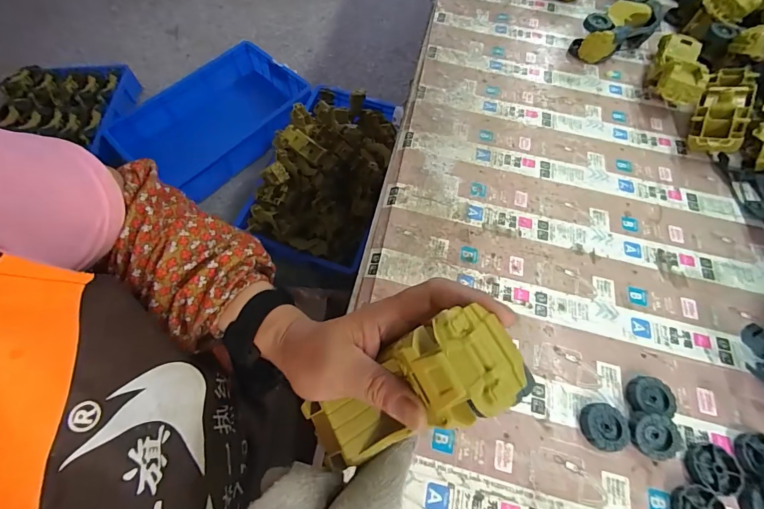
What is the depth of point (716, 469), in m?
0.327
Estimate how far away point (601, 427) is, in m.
0.340
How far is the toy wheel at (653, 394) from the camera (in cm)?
36.1
